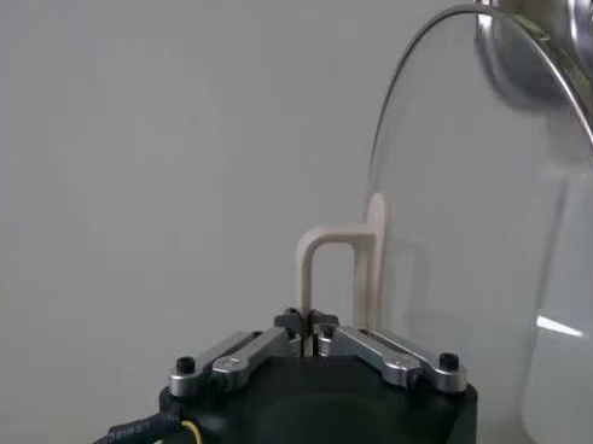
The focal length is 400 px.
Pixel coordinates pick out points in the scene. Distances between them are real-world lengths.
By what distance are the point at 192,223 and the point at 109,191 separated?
4.85 inches

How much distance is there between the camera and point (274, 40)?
49.9 centimetres

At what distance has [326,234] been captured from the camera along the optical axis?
23.9cm

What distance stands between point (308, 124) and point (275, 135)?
0.146 ft

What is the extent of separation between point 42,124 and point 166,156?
0.571 feet

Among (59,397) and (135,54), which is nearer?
(135,54)

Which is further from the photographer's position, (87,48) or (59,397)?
(59,397)

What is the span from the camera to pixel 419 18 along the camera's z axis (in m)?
0.49

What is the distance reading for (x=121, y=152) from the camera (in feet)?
1.73

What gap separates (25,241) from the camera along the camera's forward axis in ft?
1.80

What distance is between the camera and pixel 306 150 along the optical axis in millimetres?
523

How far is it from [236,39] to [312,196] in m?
0.22

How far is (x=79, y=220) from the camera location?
0.54 meters

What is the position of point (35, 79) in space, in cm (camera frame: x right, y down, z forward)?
(-34.7, -19.0, 51.3)

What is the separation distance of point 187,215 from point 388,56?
333 mm

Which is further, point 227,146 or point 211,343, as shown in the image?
point 211,343

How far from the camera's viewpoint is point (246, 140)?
1.711 ft

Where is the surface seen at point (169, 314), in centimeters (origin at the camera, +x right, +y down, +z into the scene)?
(-18.4, 13.3, 56.6)

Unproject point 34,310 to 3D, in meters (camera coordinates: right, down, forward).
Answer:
(-0.387, 0.131, 0.567)

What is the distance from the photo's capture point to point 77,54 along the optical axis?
19.97 inches

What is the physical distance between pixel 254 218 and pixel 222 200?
4.9 cm
